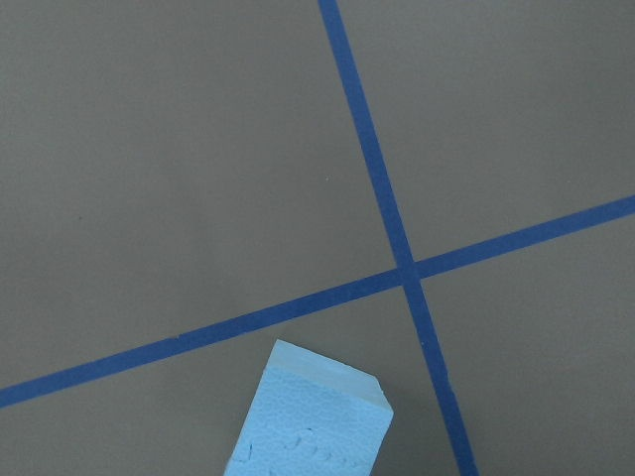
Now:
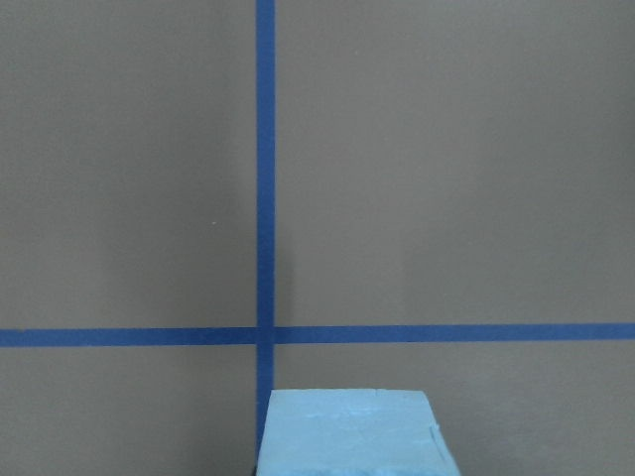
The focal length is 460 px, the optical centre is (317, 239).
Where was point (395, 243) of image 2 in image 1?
[505, 146]
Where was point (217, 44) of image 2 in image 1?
[284, 15]
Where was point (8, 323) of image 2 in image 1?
[162, 334]
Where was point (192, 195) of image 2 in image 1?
[301, 159]
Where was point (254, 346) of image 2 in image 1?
[401, 288]
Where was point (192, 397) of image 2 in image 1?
[357, 356]
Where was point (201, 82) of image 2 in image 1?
[280, 53]
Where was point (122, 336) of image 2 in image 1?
[273, 314]
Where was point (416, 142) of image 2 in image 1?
[492, 45]
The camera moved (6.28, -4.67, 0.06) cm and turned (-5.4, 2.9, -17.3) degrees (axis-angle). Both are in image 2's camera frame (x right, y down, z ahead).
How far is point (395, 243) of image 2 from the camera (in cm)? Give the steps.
Match in image 1: (505, 146)
Lens distortion: small
Corrected for the turn = (505, 146) rotated by (5.4, -2.9, 17.3) degrees = (507, 160)
Disparity in x = 507 − 395 = 112 px
Pixels from centre = 507 − 317 = 190 px
Depth = (focal length × move right − pixels from centre × move ahead) / disparity = (460 × 6.28 − 190 × 0.06) / 112 = (2888.8 − 11.4) / 112 = 2877.4 / 112 = 25.7 cm
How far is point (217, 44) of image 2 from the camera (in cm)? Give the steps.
Match in image 1: (284, 15)
Lens distortion: small
Corrected for the turn = (284, 15) rotated by (5.4, -2.9, 17.3) degrees = (337, -44)
Disparity in x = 337 − 217 = 120 px
Pixels from centre = 337 − 317 = 20 px
Depth = (focal length × move right − pixels from centre × move ahead) / disparity = (460 × 6.28 − 20 × 0.06) / 120 = (2888.8 − 1.2) / 120 = 2887.6 / 120 = 24.1 cm
